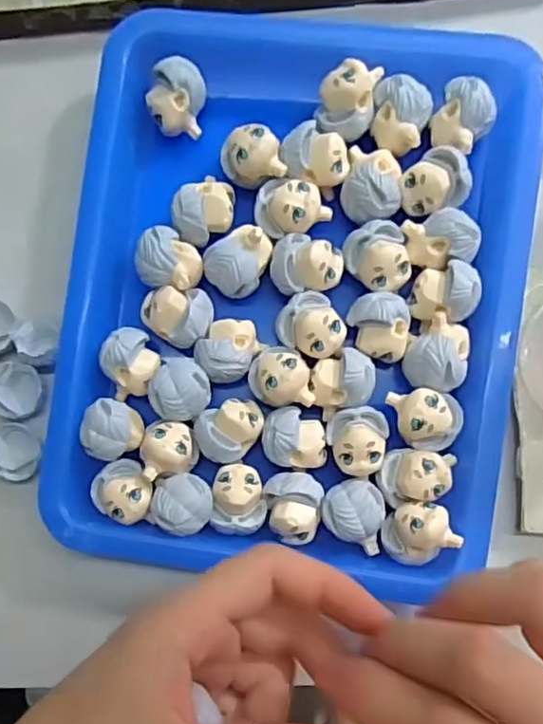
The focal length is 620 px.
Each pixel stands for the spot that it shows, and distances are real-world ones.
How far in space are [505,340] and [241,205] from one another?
120mm

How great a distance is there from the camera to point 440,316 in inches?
9.89

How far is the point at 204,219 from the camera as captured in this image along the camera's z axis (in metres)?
0.257

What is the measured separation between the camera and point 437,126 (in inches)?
10.54

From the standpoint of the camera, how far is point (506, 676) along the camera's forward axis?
145 mm

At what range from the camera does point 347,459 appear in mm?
239

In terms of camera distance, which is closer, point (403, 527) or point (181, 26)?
point (403, 527)

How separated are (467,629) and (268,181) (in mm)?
185

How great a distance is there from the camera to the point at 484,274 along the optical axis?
0.837 feet

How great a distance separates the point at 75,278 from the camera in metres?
0.253

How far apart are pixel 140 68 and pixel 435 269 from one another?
0.143 m

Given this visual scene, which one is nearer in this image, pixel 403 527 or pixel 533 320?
pixel 403 527

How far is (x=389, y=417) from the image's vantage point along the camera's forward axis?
0.248 meters

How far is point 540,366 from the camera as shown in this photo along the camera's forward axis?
0.260 meters

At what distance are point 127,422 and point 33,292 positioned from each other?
0.081m

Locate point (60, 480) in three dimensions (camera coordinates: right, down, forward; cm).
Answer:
(-8.5, 4.9, 23.9)

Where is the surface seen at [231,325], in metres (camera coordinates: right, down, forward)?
(-0.017, -0.012, 0.252)

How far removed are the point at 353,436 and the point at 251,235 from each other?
0.088 meters

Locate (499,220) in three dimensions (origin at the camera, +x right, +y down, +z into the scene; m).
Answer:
(0.087, -0.052, 0.256)

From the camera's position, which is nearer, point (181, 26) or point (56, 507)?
point (56, 507)

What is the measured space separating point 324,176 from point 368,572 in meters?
0.159
